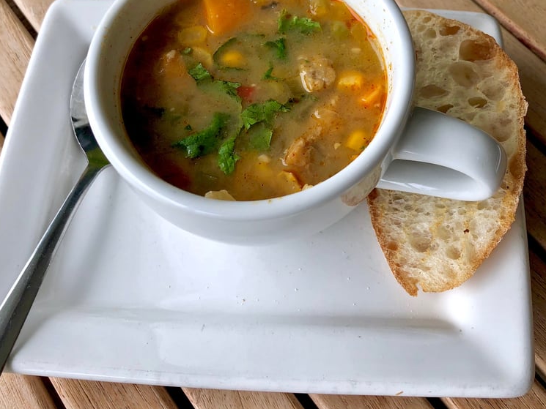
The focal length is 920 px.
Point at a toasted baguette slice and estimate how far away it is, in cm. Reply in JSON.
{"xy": [481, 103], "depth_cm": 37.9}
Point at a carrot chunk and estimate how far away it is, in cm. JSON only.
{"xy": [226, 7], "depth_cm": 35.7}
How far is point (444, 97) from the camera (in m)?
0.382
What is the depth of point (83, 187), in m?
0.361
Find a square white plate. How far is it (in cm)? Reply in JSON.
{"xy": [223, 287], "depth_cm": 34.4}
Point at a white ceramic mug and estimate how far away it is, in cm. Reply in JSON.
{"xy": [319, 205], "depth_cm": 30.0}
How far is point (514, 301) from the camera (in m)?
0.327
